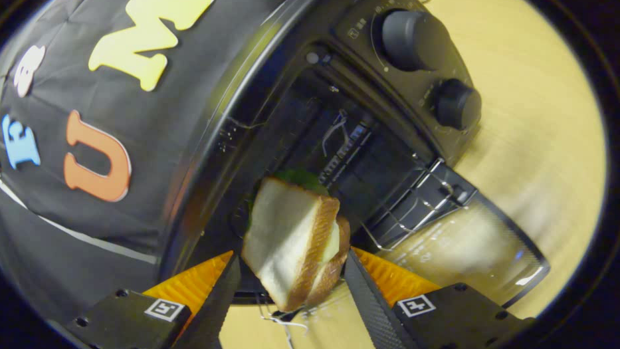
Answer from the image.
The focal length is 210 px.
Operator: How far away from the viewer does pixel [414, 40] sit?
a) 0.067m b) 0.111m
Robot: a)
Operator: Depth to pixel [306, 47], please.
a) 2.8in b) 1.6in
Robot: a)
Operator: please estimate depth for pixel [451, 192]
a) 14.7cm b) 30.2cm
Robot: a)
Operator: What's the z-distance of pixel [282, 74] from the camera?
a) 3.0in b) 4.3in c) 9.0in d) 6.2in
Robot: a)
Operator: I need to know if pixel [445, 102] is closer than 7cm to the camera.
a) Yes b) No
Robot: b)
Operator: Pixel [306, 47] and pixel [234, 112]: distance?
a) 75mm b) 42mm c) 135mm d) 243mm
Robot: b)
